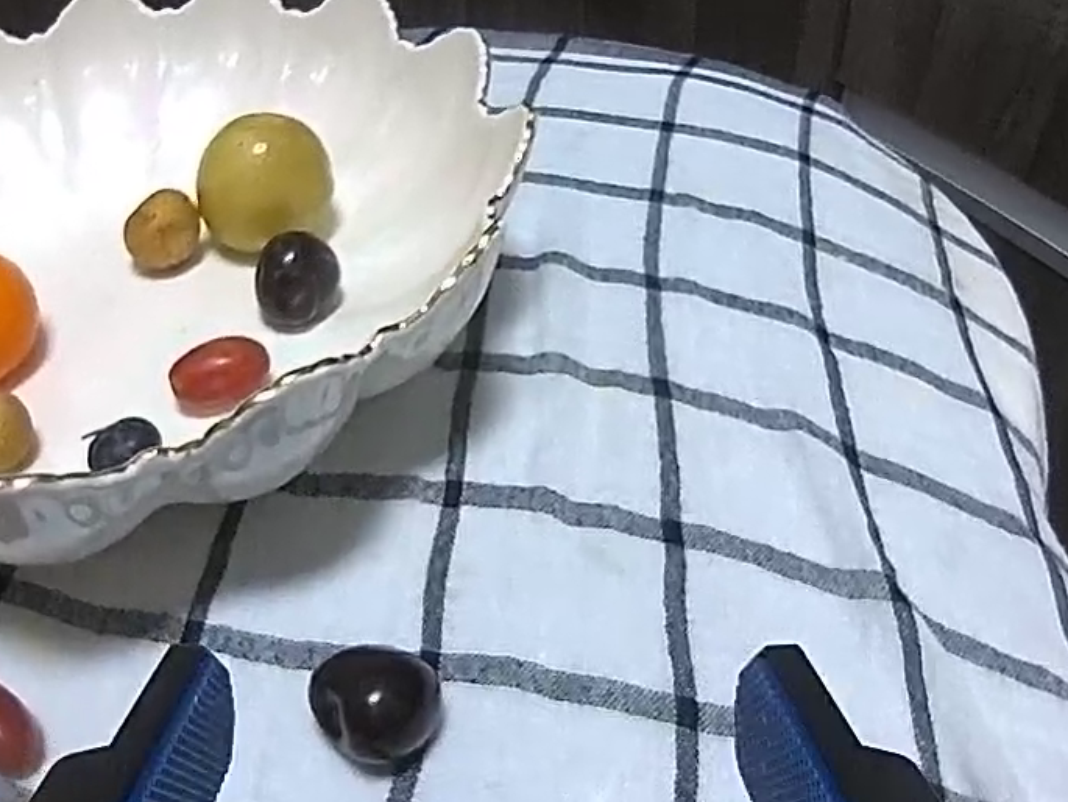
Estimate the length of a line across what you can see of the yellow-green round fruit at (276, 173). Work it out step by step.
True span ≈ 4.5 cm
Opposite edges: (199, 199), (328, 157)
Span in the image = √((328 − 199)² + (199 − 157)²) = 136 px
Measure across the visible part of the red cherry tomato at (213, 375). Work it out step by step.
True span ≈ 2.9 cm
Opposite edges: (174, 395), (265, 350)
Span in the image = √((265 − 174)² + (395 − 350)²) = 102 px
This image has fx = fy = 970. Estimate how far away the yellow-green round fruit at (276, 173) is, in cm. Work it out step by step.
Distance = focal length × true span ÷ span in the image = 970 × 4.5 ÷ 136 = 32.1 cm
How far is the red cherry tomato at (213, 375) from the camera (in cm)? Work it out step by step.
Distance = focal length × true span ÷ span in the image = 970 × 2.9 ÷ 102 = 27.6 cm
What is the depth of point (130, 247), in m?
0.305
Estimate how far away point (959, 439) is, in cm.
25.8
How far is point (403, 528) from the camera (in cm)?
24.6
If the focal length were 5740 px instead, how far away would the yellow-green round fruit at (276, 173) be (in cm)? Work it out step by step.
Distance = focal length × true span ÷ span in the image = 5740 × 4.5 ÷ 136 = 189.9 cm
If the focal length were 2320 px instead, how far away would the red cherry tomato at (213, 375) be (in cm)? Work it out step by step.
Distance = focal length × true span ÷ span in the image = 2320 × 2.9 ÷ 102 = 66.0 cm
